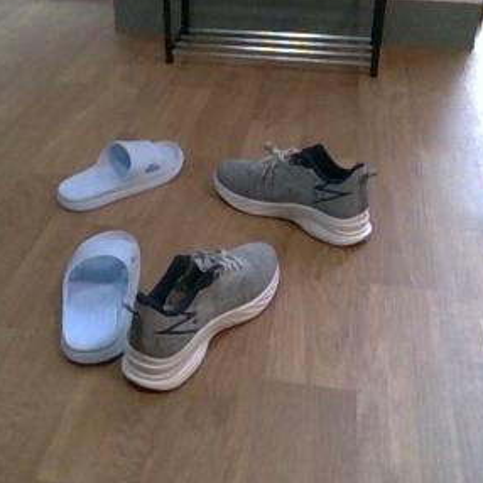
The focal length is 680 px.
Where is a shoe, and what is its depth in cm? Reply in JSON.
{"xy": [213, 291], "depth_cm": 76.3}
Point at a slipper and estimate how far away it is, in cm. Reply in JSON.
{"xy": [130, 166], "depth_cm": 107.7}
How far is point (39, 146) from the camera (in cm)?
124.9
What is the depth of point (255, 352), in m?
0.799
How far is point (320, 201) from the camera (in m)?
0.956
